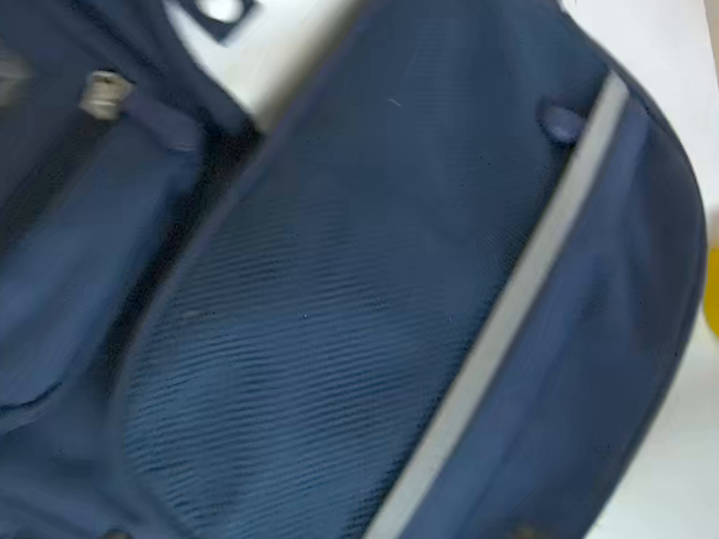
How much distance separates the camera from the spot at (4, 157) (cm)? About 18.9 cm.
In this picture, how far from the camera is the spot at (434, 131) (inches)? About 9.2 in.
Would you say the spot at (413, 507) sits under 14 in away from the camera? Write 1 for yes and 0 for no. 1
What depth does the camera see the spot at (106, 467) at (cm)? About 19.8 cm.
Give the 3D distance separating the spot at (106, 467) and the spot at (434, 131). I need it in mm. About 158 mm.
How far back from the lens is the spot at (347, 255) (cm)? About 21.1 cm.
